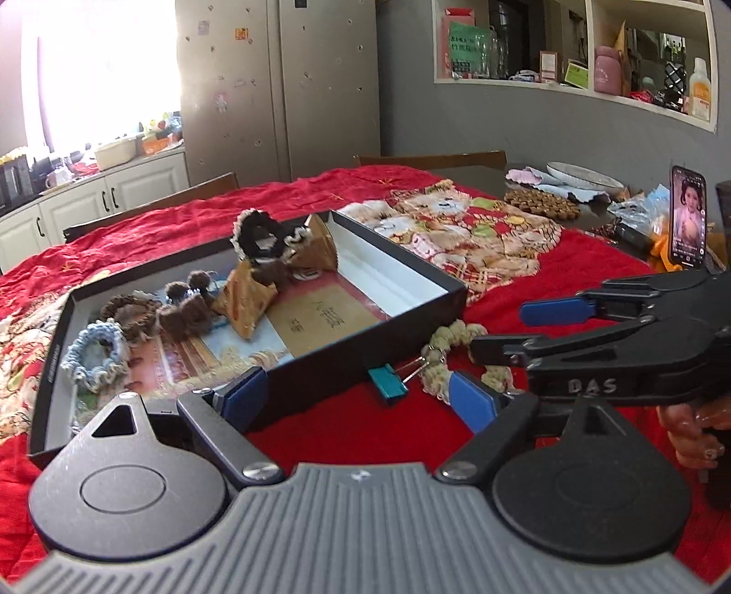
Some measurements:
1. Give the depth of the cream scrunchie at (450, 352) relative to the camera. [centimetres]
23.3 centimetres
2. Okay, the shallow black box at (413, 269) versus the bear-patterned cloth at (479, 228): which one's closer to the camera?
The shallow black box
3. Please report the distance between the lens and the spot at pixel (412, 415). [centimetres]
19.5 centimetres
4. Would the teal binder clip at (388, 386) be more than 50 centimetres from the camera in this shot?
No
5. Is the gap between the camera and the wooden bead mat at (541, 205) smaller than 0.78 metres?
Yes
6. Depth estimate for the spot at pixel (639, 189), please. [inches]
24.4 inches
